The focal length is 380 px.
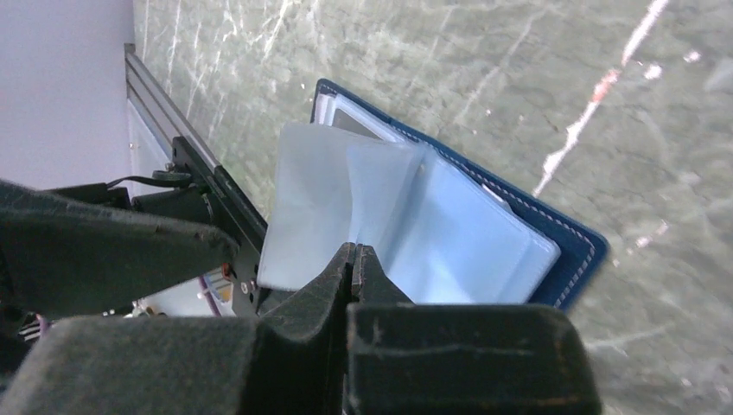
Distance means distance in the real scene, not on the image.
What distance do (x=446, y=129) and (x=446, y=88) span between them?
1.7cm

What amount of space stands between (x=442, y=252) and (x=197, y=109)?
29.6cm

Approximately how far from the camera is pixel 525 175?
0.453 feet

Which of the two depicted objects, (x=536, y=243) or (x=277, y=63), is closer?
(x=536, y=243)

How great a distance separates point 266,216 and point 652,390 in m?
0.253

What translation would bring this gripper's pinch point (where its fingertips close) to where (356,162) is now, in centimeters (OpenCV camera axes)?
(-0.2, -3.8, 2.4)

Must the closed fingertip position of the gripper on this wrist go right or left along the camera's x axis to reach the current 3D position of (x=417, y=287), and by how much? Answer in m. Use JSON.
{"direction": "right", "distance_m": 0.027}

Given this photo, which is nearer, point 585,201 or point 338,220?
point 585,201

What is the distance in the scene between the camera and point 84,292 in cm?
11.9

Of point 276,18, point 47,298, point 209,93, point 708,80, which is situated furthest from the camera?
point 209,93

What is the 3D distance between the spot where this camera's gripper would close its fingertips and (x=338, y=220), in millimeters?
41

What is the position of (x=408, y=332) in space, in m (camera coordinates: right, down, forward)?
(0.003, 0.011, 0.033)

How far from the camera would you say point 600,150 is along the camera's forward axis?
0.119m

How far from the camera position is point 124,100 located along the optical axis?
519 mm

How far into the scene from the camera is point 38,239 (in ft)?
0.333

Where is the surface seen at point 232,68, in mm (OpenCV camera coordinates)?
(-109, -106, 288)

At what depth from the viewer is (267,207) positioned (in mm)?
291

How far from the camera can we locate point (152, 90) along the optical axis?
440 millimetres

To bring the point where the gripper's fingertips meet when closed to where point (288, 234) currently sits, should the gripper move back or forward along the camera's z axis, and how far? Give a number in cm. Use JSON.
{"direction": "forward", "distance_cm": 5.2}

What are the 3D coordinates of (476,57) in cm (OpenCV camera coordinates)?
(4.0, -5.7, 14.3)

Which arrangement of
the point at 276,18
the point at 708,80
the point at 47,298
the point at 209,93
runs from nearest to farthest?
the point at 708,80
the point at 47,298
the point at 276,18
the point at 209,93

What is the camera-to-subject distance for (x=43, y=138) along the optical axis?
0.477m

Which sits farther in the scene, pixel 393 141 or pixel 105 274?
pixel 393 141

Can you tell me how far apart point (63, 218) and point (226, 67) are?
0.743 feet

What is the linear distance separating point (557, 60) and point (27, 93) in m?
0.574

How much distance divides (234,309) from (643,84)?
364 mm

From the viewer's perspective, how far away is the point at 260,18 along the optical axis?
0.808ft
